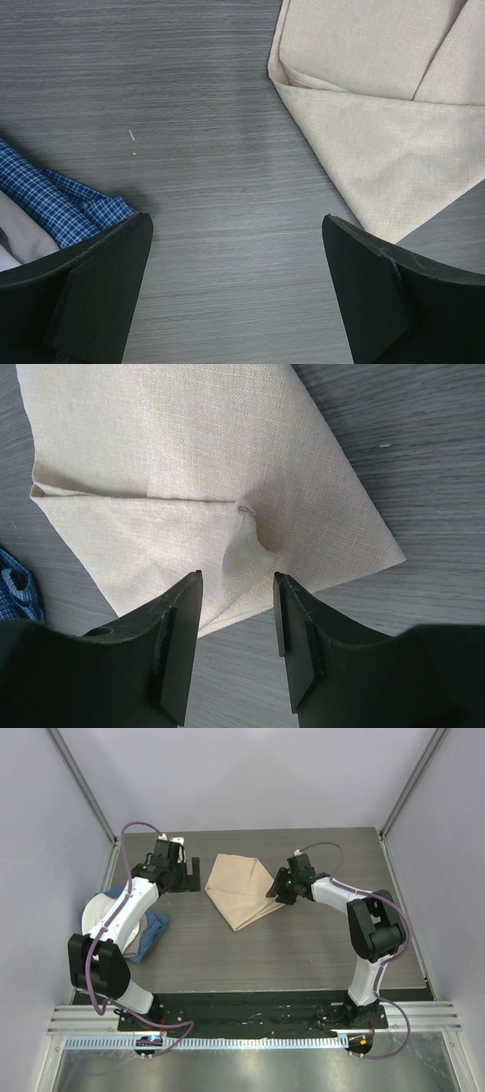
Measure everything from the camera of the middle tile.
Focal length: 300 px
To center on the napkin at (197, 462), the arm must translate left.
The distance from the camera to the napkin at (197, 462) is 18 centimeters.
